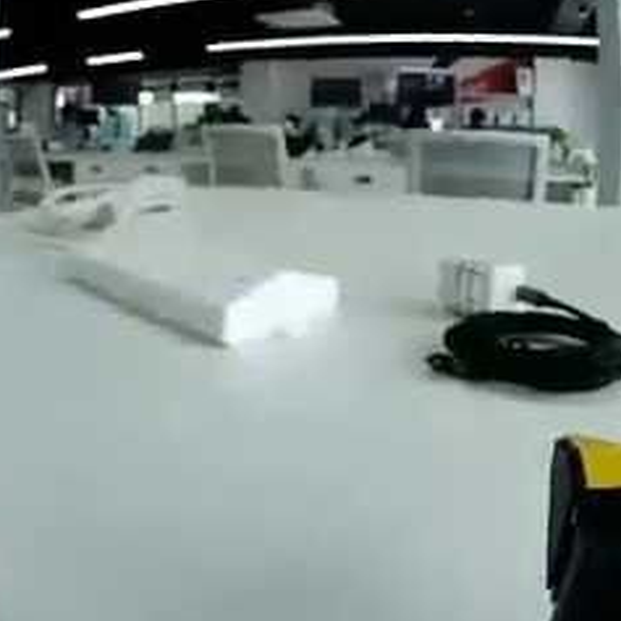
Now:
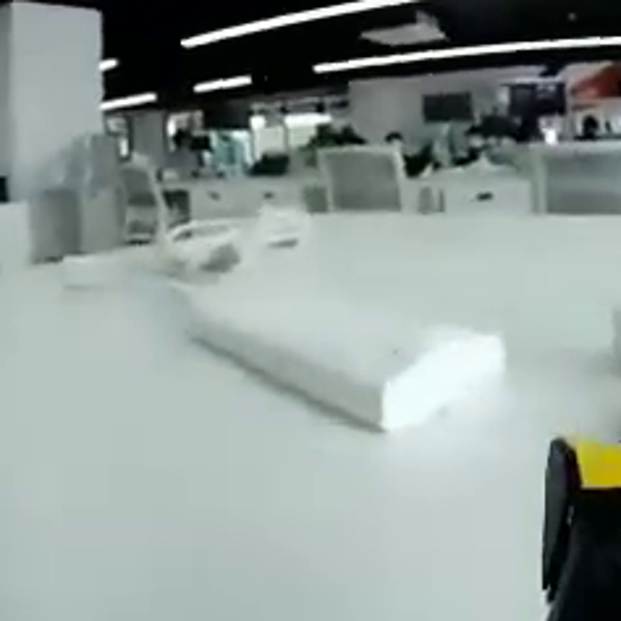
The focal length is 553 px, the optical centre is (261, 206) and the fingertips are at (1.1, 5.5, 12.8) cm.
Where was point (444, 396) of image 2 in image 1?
[279, 320]
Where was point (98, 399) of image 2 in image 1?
out of view
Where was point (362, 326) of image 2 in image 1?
[215, 265]
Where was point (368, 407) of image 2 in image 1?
[212, 325]
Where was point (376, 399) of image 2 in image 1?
[218, 318]
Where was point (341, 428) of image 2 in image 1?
[191, 345]
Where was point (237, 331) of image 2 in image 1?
[106, 270]
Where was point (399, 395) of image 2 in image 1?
[239, 315]
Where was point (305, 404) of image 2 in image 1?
[162, 329]
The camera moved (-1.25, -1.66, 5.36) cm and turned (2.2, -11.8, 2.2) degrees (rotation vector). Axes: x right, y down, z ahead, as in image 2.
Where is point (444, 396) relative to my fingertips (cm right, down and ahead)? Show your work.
Match in image 1: (279, 320)
Lens distortion: too large to triangulate
Depth ≈ 26.4 cm
Right of the camera ≈ 9.5 cm
Down from the camera ≈ 9.9 cm
Offset = (right, down, depth) - fingertips = (9.5, 9.9, 26.4) - (1.1, 5.5, 12.8) = (8.4, 4.4, 13.6) cm
If I closed now, would that point be between the fingertips? no
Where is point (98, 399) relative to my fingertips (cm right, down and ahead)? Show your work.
Match in image 1: out of view, so can't triangulate
Depth ≈ 29.6 cm
Right of the camera ≈ -9.5 cm
Down from the camera ≈ 11.2 cm
Offset = (right, down, depth) - fingertips = (-9.5, 11.2, 29.6) - (1.1, 5.5, 12.8) = (-10.6, 5.7, 16.8) cm
If I closed now, would that point be between the fingertips? no
